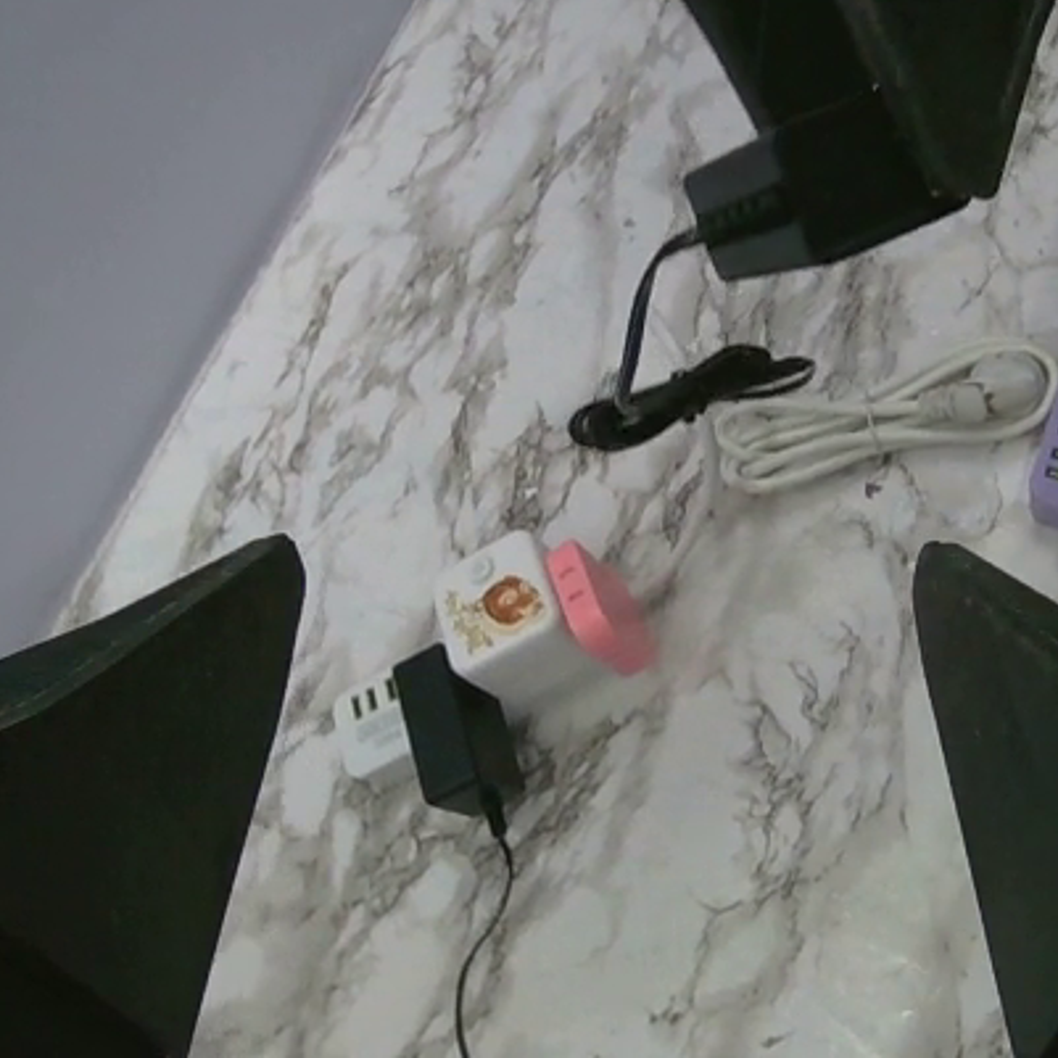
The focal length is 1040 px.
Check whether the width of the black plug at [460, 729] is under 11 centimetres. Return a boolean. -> true
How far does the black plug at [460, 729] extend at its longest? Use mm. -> roughly 81 millimetres
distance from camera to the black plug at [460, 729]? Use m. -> roughly 0.472 metres
